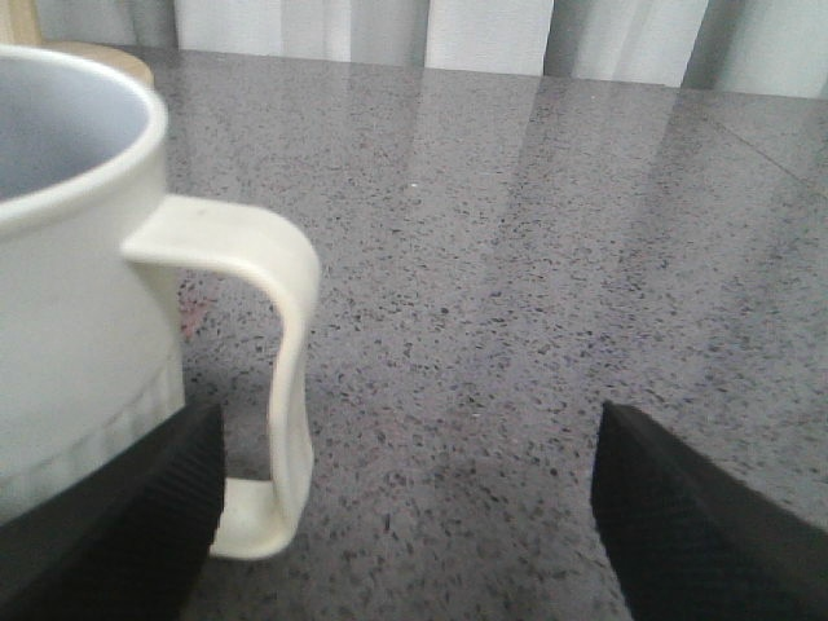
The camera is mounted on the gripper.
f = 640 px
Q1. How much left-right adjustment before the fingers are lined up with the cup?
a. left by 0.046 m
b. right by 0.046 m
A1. a. left by 0.046 m

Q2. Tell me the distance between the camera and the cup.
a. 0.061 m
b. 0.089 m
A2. b. 0.089 m

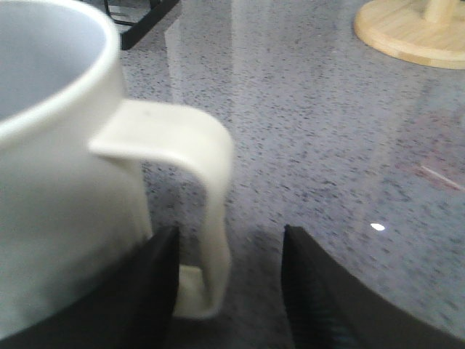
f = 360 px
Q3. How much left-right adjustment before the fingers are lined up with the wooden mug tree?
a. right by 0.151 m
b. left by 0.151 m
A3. a. right by 0.151 m

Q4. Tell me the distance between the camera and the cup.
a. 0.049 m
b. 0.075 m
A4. b. 0.075 m

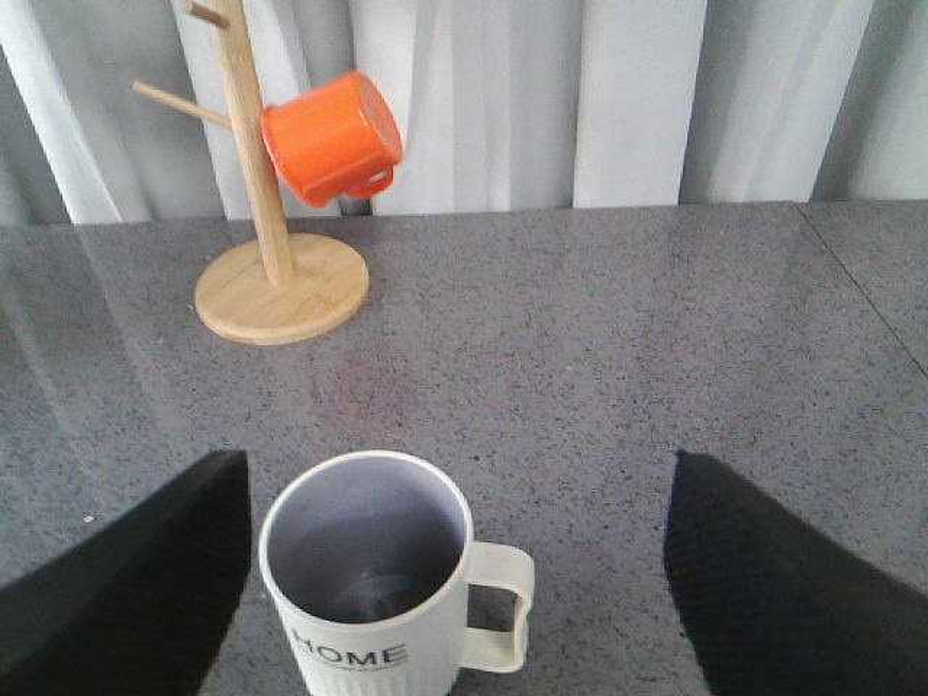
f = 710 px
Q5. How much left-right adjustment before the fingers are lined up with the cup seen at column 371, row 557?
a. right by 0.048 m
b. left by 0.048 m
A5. b. left by 0.048 m

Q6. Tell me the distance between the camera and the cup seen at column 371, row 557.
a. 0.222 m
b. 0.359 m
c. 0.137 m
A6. b. 0.359 m

